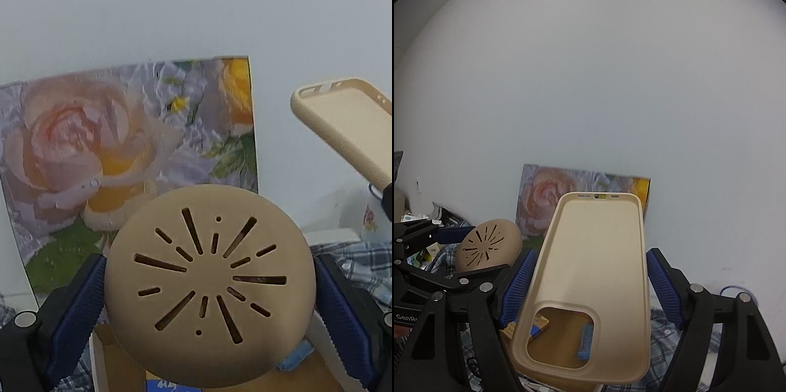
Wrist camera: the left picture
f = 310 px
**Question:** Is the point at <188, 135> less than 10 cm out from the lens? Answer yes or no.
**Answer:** no

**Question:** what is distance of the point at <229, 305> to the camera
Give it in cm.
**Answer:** 9.7 cm

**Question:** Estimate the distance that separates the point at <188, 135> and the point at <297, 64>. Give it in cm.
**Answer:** 19.1 cm

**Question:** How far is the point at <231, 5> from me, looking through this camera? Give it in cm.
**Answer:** 31.5 cm

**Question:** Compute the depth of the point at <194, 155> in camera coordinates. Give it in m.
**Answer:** 0.337 m

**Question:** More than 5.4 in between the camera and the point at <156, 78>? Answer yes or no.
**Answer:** yes

